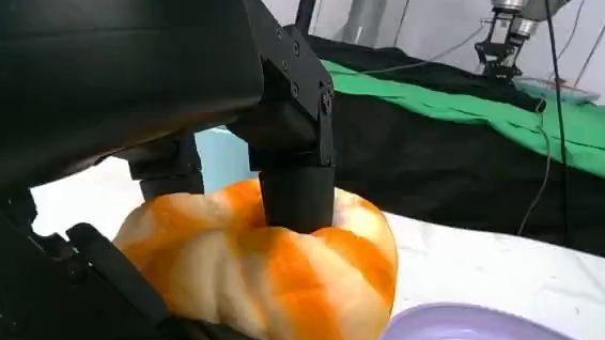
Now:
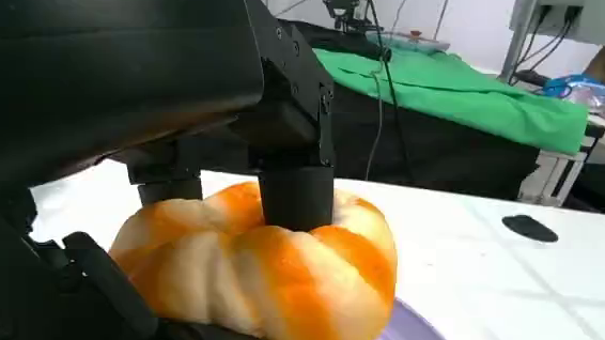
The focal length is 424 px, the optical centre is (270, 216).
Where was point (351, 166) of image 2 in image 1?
[503, 221]
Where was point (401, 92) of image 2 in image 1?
[572, 152]
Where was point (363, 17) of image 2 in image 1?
[512, 64]
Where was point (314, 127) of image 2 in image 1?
on the gripper
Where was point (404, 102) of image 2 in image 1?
[575, 162]
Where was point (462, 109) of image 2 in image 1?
out of view
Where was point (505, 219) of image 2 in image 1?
out of view
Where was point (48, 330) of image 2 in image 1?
on the gripper
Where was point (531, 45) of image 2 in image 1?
out of view
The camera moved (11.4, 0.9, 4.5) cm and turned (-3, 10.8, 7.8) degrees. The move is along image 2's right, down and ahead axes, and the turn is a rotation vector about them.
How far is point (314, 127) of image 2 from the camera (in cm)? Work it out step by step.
Same point in image 1: it moves with the camera, so can't triangulate
Estimated depth ≈ 12.6 cm
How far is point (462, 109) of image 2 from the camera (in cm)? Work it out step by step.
Same point in image 1: out of view, so can't triangulate
Estimated depth ≈ 68.0 cm
